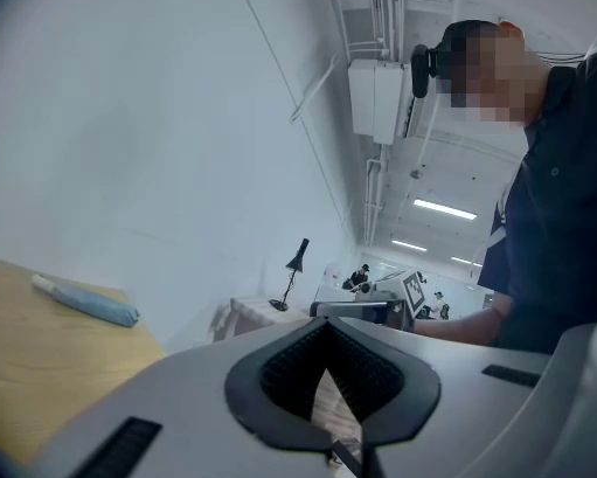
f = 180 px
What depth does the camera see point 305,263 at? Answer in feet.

7.3

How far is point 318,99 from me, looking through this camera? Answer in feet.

4.5

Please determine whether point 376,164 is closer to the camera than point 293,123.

No

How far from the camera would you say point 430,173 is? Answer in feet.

9.4

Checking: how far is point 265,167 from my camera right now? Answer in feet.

3.7

